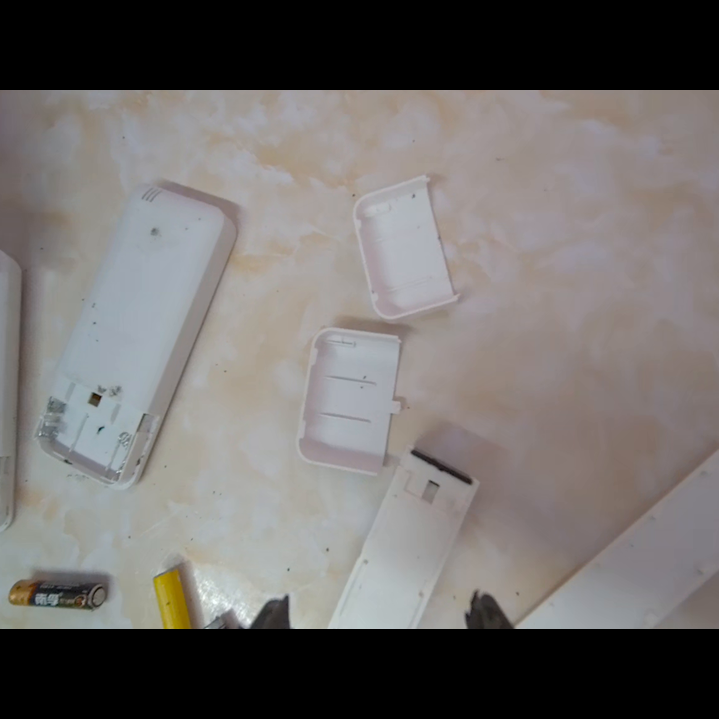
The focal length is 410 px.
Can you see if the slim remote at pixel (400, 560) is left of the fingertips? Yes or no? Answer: No
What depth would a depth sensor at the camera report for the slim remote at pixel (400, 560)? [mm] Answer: 150 mm
